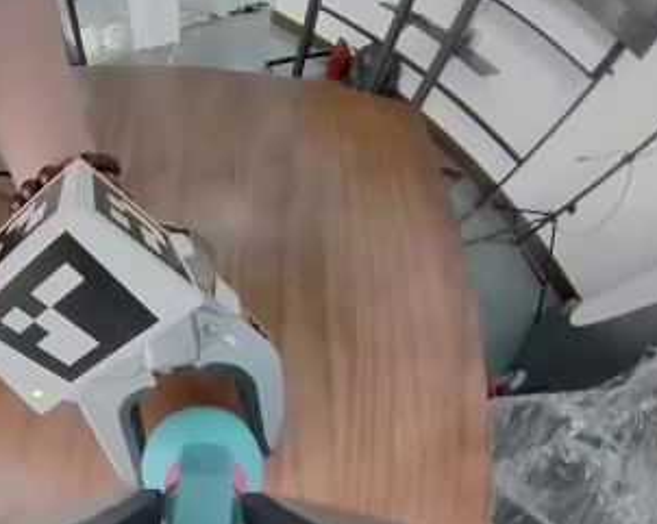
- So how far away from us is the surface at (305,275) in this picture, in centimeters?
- The camera is 33.0 cm from the surface at (305,275).
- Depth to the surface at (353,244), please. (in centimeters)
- It's about 37.0 cm away.
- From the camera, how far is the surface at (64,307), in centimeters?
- It's 9.0 cm away.
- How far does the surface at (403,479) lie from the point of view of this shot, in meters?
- About 0.270 m from the camera.
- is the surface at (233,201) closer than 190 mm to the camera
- Nope.
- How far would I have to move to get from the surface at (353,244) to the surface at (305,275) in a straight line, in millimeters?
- Looks like 70 mm.
